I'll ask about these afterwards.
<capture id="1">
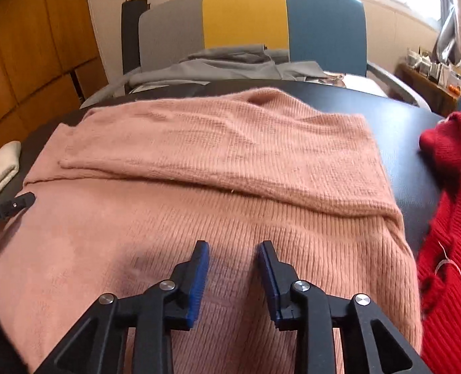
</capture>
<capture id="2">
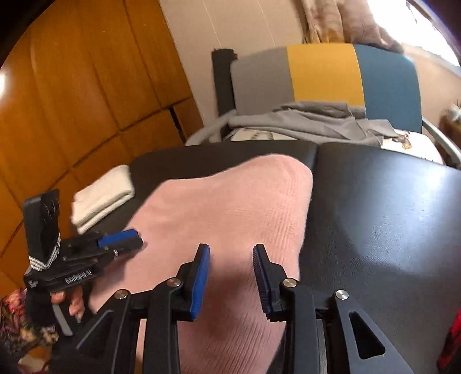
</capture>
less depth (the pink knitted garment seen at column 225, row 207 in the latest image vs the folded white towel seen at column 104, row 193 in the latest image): The pink knitted garment.
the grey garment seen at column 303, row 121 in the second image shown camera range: 65 centimetres.
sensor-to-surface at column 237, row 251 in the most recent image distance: 14 centimetres.
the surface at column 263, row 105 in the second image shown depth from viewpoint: 88 centimetres.
